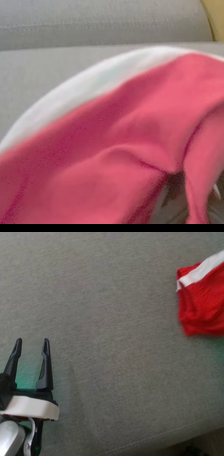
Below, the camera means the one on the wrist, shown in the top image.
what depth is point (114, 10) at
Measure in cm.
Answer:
49.8 centimetres
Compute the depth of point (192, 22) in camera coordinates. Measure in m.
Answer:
0.499 metres
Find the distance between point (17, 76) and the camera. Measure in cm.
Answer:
31.8 centimetres
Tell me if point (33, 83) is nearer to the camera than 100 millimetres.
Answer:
Nope
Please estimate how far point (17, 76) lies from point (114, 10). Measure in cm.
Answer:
24.7 centimetres
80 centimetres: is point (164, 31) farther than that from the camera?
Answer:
Nope
